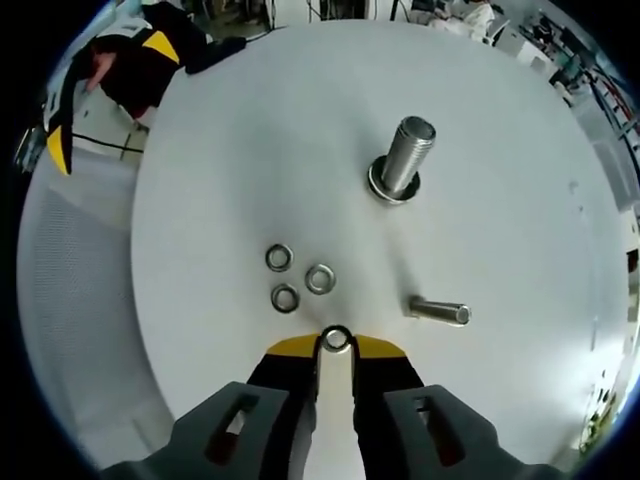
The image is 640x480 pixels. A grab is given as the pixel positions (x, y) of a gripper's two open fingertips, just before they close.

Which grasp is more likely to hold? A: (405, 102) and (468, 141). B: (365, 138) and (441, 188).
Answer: B

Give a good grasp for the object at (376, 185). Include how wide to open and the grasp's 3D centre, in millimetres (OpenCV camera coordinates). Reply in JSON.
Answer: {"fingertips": [[370, 147], [433, 181]], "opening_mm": 42, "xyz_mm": [43, -48, 111]}

